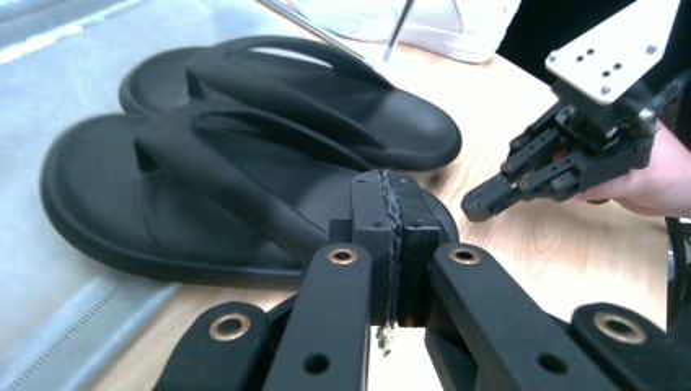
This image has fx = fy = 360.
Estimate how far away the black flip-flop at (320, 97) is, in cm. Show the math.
Real size ~ 26.7 cm
Endpoints: (146, 60), (456, 127)
Size in the image = sqrt((456 - 146)**2 + (127 - 60)**2) = 317 px
Depth = focal length * real size / size in the image = 360 * 26.7 / 317 = 30.3 cm
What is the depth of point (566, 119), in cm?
26.4
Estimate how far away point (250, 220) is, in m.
0.207
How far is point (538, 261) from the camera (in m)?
0.317
